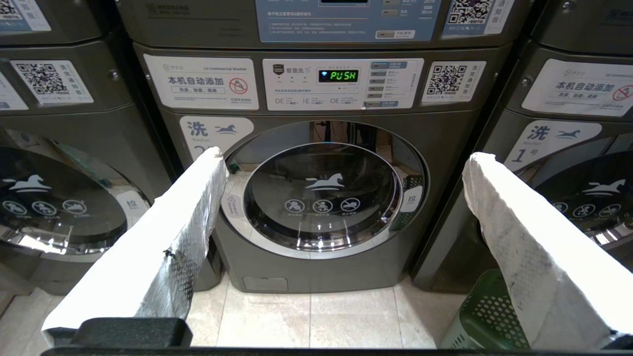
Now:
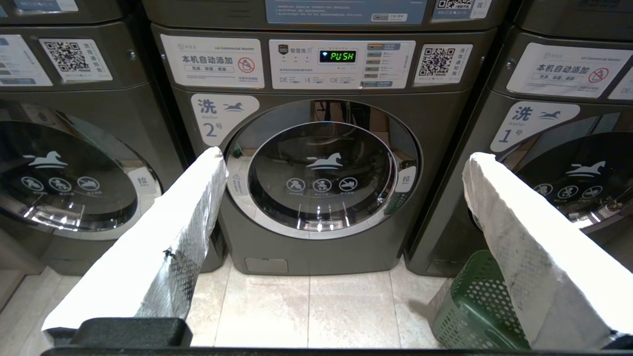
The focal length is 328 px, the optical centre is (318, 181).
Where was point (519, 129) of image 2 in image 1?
[534, 148]
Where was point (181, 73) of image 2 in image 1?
[167, 95]
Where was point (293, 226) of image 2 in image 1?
[293, 246]
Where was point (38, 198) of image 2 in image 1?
[22, 221]
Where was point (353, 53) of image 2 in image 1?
[355, 72]
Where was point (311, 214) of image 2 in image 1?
[311, 233]
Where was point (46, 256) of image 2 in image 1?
[35, 277]
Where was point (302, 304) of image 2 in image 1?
[303, 324]
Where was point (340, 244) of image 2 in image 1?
[343, 263]
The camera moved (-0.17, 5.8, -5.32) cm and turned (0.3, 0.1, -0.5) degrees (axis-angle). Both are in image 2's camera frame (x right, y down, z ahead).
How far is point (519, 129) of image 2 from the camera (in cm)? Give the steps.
Match in image 1: (534, 148)
Lens distortion: small
Without the rotation = (534, 148) rotated by (-0.3, -0.1, 0.5) degrees = (533, 152)
Disparity in y = 152 - 129 = 23 px
Pixels from centre = 152 - 181 = -29 px
Depth = (focal length × move down - pixels from centre × move ahead) / disparity = (328 × 5.8 - (-29) × (-5.32)) / 23 = (1902.4 - 154.28) / 23 = 1748.12 / 23 = 76.0 cm
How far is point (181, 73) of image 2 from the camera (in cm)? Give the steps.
Match in image 1: (167, 95)
Lens distortion: small
Without the rotation = (167, 95) rotated by (-0.3, -0.1, 0.5) degrees = (167, 95)
Disparity in y = 95 - 73 = 22 px
Pixels from centre = 95 - 181 = -86 px
Depth = (focal length × move down - pixels from centre × move ahead) / disparity = (328 × 5.8 - (-86) × (-5.32)) / 22 = (1902.4 - 457.52) / 22 = 1444.88 / 22 = 65.7 cm
